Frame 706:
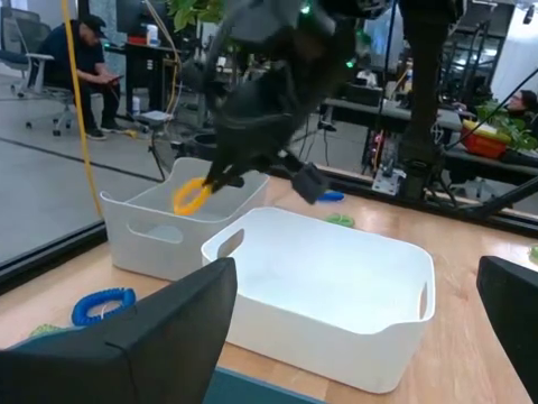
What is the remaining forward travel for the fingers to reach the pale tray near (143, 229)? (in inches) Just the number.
9
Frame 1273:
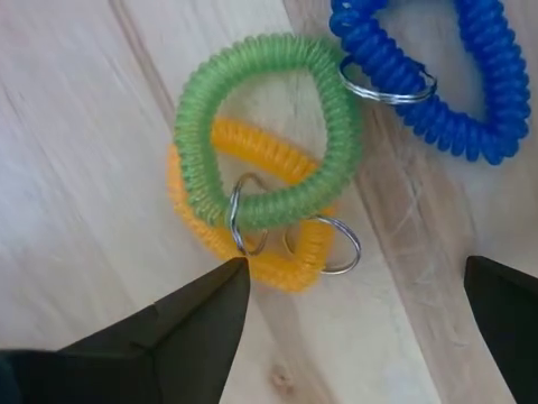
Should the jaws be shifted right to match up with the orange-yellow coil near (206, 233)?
no
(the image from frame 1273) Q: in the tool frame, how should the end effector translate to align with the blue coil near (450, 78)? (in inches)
right: 1; up: 2
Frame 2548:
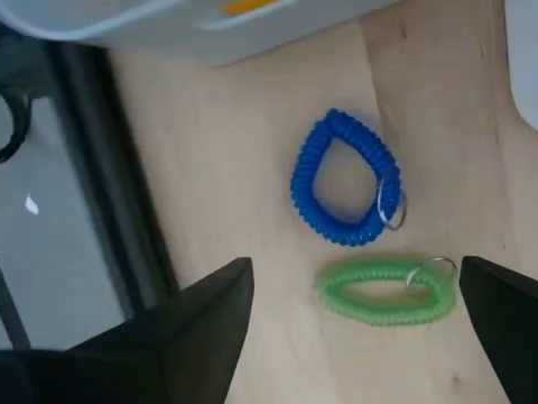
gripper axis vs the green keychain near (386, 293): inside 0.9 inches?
no
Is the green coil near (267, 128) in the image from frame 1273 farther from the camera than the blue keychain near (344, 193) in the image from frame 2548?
no
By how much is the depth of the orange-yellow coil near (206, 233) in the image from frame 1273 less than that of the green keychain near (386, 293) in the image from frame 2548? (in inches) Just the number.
2
